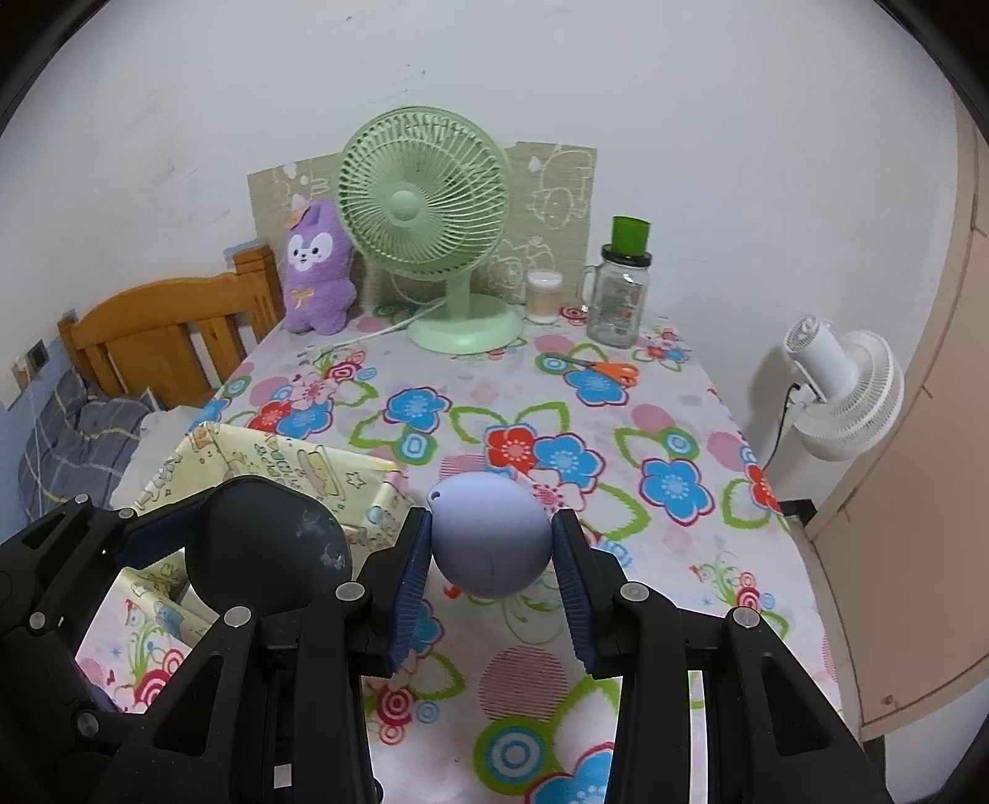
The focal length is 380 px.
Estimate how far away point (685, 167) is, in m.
0.458
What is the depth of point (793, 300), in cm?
57.7
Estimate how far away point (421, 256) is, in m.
0.397
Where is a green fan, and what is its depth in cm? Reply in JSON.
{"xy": [424, 180], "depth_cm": 32.6}
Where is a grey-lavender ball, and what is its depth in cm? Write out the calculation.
Position in the image: (492, 537)
Endpoints: (485, 472), (497, 598)
Apparent size = sqrt((497 - 485)^2 + (598 - 472)^2) = 127 px
Physical size: about 4.1 cm
Distance = focal length * physical size / apparent size = 380 * 4.1 / 127 = 12.3 cm
